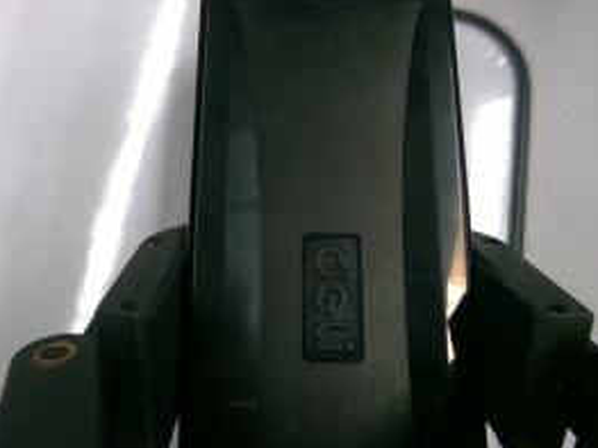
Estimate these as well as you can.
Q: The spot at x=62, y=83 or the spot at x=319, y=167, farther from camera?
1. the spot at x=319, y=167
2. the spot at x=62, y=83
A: 2
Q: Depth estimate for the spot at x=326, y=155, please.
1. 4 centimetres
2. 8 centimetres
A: 2
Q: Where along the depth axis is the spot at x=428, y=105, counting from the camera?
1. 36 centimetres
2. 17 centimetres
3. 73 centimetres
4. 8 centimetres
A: 4
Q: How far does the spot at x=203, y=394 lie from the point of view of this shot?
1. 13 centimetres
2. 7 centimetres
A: 2
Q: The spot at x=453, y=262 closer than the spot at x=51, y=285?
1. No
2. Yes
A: 2
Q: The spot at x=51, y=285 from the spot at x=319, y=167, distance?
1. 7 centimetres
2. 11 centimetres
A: 1
